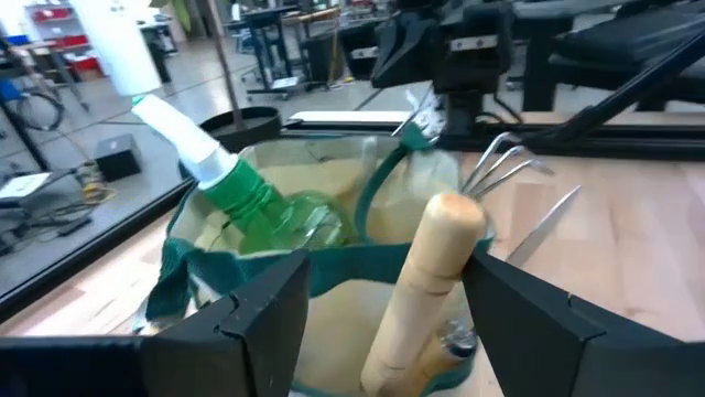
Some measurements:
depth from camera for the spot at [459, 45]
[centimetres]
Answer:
33.4 cm
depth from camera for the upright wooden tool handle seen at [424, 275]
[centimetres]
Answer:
10.1 cm
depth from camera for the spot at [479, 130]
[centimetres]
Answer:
49.7 cm
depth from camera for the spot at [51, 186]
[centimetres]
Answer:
270.9 cm
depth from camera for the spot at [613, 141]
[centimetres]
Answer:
42.7 cm
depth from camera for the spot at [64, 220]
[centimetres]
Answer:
227.3 cm
